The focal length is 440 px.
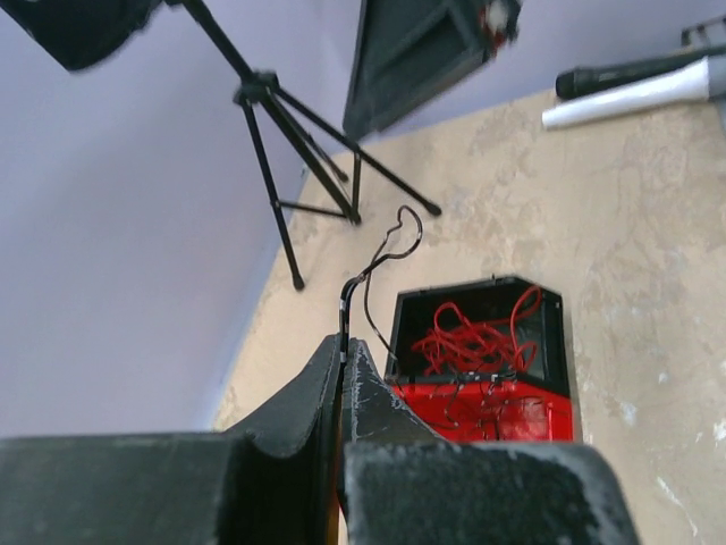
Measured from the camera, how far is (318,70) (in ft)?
2.750

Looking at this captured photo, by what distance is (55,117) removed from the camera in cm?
57.8

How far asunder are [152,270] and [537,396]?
22.19 inches

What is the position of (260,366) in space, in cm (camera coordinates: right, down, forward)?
(-17.3, 14.2, 69.6)

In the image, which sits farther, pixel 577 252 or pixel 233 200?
pixel 233 200

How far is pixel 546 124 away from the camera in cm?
67.9

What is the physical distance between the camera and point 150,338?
0.649 m

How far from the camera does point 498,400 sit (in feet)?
1.386

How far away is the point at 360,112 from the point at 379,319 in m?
0.432

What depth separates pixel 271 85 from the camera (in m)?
0.564

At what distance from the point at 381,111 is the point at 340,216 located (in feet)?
1.832

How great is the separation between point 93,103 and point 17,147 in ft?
0.418

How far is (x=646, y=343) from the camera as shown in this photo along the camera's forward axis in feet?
1.455

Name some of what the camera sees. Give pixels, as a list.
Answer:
- dark wire [391, 244]

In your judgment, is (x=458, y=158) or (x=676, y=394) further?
(x=458, y=158)

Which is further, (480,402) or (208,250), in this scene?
(208,250)

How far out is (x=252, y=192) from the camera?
0.864 m

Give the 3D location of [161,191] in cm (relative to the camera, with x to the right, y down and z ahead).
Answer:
(-33.2, -13.5, 69.9)
